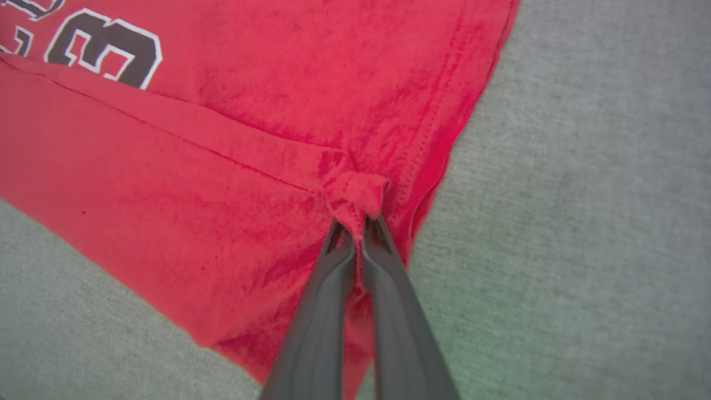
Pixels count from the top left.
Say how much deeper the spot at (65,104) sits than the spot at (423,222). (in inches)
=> 1.3
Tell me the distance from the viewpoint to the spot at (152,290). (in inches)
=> 4.5
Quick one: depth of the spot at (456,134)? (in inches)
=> 4.0
